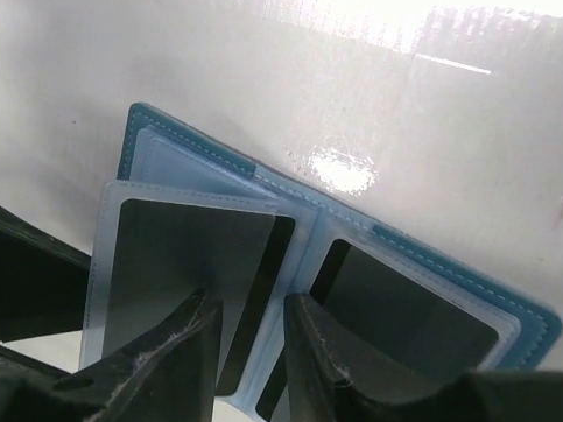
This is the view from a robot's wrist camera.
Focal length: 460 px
- If I wanted my jaws lined up with the card holder near (437, 316), how far would I slide sideways? Measure in cm. Use a full sentence.
- Taken left-right from the claw, the card holder near (437, 316) is located 5.4 centimetres right.
- Please report the distance between the lens and the card holder near (437, 316). Measure in cm. Use a full sentence.
- The scene depth at the card holder near (437, 316) is 13.2 centimetres.
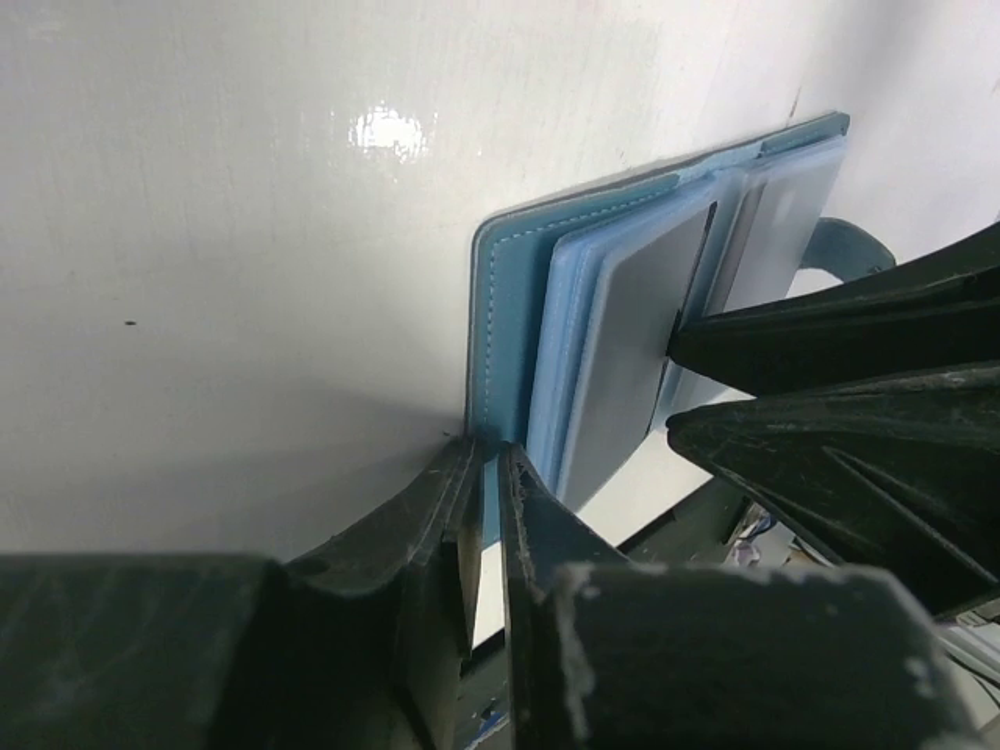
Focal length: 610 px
- If I wanted my jaws lined up with the small blue soft bifold wallet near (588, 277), how far would I slide sideways? Measure in cm. Use a full sentence.
- Taken left-right from the claw, the small blue soft bifold wallet is located 2.1 centimetres right.
- Please report the distance between the lens and the small blue soft bifold wallet. Measure in cm. Use a full sentence.
- The scene depth at the small blue soft bifold wallet is 12.8 centimetres.
